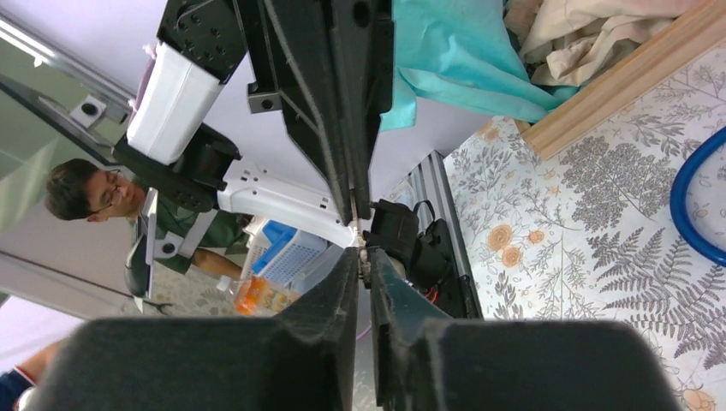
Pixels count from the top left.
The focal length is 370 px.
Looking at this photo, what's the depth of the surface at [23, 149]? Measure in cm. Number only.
258.3

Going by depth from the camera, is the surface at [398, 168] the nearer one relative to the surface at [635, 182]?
No

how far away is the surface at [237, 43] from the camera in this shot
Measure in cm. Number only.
26.5

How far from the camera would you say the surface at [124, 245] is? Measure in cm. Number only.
200.5

